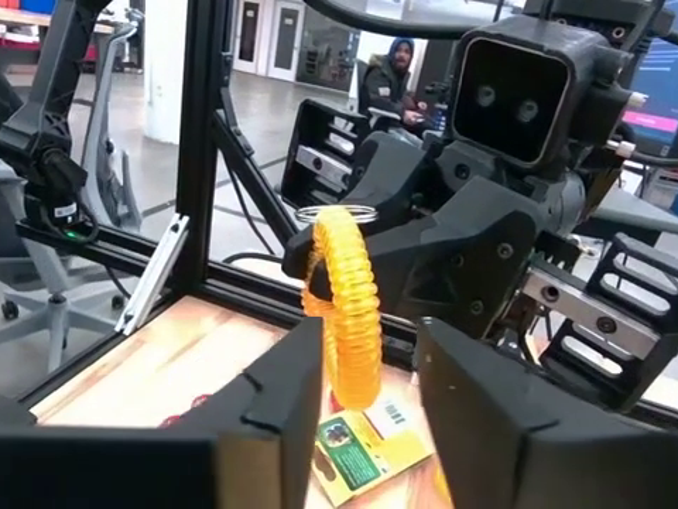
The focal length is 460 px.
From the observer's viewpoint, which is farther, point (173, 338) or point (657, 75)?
point (657, 75)

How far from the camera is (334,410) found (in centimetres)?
45.1

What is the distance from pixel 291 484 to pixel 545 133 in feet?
0.53

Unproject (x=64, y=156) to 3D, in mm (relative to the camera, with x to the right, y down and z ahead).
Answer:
(-358, -128, 585)

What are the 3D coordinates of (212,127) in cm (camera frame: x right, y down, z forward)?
(-14.0, -13.9, 50.2)

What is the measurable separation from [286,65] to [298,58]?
6.92 inches

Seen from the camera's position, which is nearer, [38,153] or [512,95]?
[512,95]

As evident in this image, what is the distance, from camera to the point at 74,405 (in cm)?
39.6

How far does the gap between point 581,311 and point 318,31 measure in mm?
5337

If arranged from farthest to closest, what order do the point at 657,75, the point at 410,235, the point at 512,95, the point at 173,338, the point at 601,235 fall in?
1. the point at 601,235
2. the point at 657,75
3. the point at 173,338
4. the point at 512,95
5. the point at 410,235

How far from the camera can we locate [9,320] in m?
1.68

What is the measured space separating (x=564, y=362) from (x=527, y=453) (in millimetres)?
136

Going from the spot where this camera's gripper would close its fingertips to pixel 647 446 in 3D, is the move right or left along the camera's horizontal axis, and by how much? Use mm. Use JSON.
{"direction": "right", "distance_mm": 19}

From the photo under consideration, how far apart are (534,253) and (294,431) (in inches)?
5.37

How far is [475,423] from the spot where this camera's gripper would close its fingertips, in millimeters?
40

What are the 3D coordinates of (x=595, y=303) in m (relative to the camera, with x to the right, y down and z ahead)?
(0.089, 0.017, 0.161)

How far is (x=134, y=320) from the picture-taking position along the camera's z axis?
503 millimetres

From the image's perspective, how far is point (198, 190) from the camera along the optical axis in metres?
0.53

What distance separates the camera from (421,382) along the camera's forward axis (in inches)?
3.92

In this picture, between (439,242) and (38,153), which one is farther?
(38,153)

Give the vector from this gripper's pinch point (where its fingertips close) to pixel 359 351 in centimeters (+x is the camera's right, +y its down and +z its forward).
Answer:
(-0.2, 0.6, 1.0)

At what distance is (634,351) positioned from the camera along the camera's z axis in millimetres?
155

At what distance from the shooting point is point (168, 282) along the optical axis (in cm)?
57.0

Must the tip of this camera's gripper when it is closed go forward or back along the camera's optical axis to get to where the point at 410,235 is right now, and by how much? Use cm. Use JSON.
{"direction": "forward", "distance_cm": 4.3}

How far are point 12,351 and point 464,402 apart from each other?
74.51 inches

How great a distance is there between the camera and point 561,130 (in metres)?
0.17

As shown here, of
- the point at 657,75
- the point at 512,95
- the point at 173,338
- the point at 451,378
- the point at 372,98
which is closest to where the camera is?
the point at 451,378
